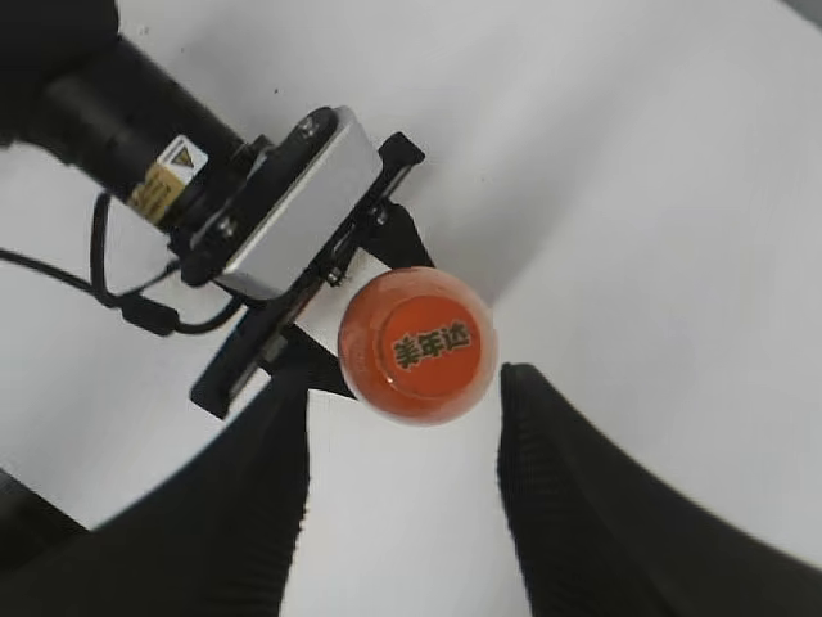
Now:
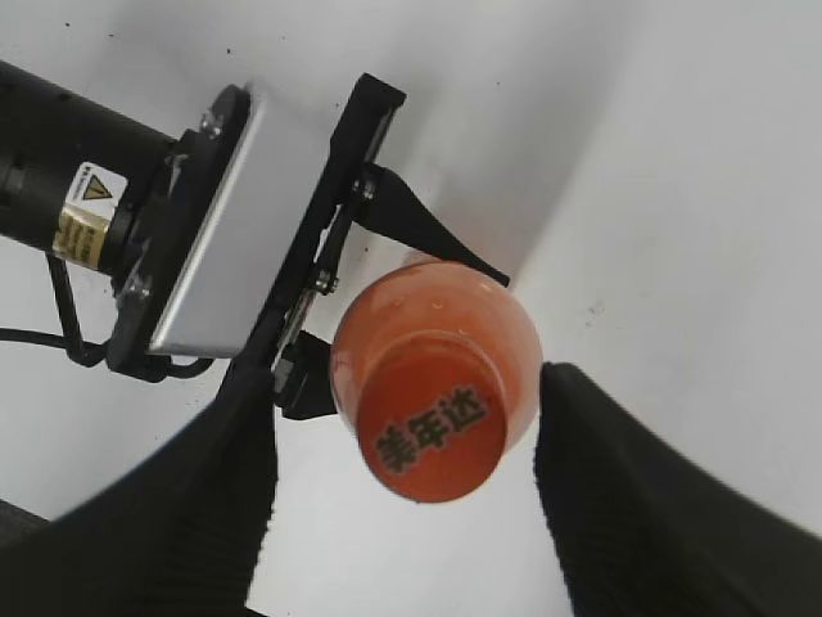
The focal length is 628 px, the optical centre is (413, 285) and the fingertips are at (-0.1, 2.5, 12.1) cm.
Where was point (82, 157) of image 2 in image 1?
[180, 131]
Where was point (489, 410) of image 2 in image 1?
[471, 342]
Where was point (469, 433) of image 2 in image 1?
[456, 352]
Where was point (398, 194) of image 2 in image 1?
[404, 225]
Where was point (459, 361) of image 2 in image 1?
[458, 305]
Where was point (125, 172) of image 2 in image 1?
[208, 152]
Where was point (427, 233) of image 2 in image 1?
[419, 260]
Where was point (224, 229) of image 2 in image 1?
[300, 200]
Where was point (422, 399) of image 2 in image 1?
[430, 324]
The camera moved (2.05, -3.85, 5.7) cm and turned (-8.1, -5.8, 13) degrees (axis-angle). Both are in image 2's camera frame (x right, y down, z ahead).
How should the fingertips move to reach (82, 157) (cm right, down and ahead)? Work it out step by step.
Same point in image 1: (180, 131)
Lens distortion: small
With the camera's turn undone = (180, 131) rotated by (8.1, 5.8, -13) degrees = (204, 92)
Shift in x = 204 - 82 = 122 px
Pixels from centre = 204 - 413 = -209 px
Depth = (focal length · move right - pixels from centre · move ahead) / shift = (628 · 2.05 - (-209) · 5.7) / 122 = (1287.4 - (-1191.3)) / 122 = 2478.7 / 122 = 20.3 cm
Right of the camera = (x - centre x) · depth / focal length = (82 - 413) · 20.3 / 628 = -10.7 cm
Down from the camera = (y - centre y) · depth / focal length = (157 - 285) · 20.3 / 628 = -4.1 cm
Offset = (right, down, depth) - fingertips = (-10.7, -4.1, 20.3) - (-0.1, 2.5, 12.1) = (-10.6, -6.6, 8.2) cm
Between the fingers? no
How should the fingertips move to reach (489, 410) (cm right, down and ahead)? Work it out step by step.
Same point in image 1: (471, 342)
Lens distortion: small
With the camera's turn undone = (471, 342) rotated by (8.1, 5.8, -13) degrees = (537, 232)
Shift in y = 232 - 410 = -178 px
Pixels from centre = 232 - 285 = -53 px
Depth = (focal length · move down - pixels from centre · move ahead) / shift = (628 · (-3.85) - (-53) · 5.7) / (-178) = (-2417.8 - (-302.1)) / (-178) = -2115.7 / (-178) = 11.9 cm
Right of the camera = (x - centre x) · depth / focal length = (489 - 413) · 11.9 / 628 = 1.4 cm
Down from the camera = (y - centre y) · depth / focal length = (410 - 285) · 11.9 / 628 = 2.4 cm
Offset = (right, down, depth) - fingertips = (1.4, 2.4, 11.9) - (-0.1, 2.5, 12.1) = (1.5, -0.1, -0.2) cm
Between the fingers? yes
